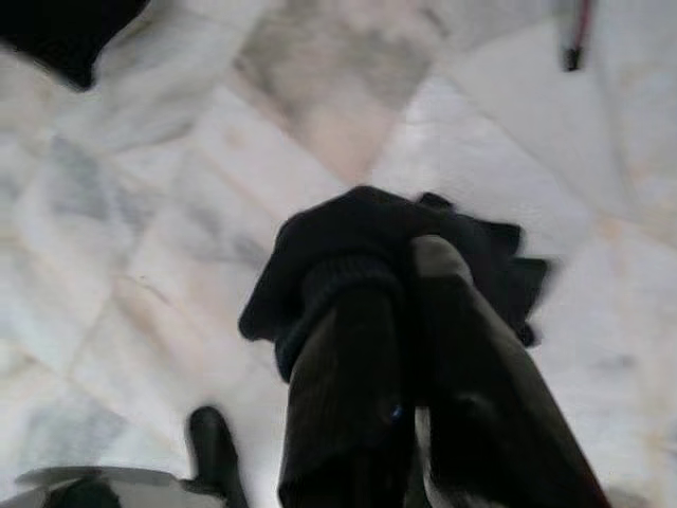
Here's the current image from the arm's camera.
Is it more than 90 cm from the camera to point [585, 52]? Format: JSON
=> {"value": false}
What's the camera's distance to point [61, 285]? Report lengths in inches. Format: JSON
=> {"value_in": 29.6}
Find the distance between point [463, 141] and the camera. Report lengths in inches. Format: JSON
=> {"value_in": 25.0}
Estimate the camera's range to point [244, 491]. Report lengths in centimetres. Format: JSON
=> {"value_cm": 60.6}
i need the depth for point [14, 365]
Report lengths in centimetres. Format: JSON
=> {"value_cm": 75.6}
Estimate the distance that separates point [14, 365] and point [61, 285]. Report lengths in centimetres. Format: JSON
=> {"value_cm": 16.5}
